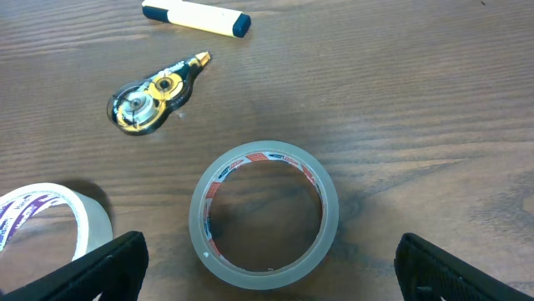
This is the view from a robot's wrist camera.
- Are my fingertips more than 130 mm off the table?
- No.
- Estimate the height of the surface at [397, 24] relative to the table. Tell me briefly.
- Its height is 0 mm.
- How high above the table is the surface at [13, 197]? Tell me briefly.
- Its height is 23 mm.
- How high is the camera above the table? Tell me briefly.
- It's 177 mm up.
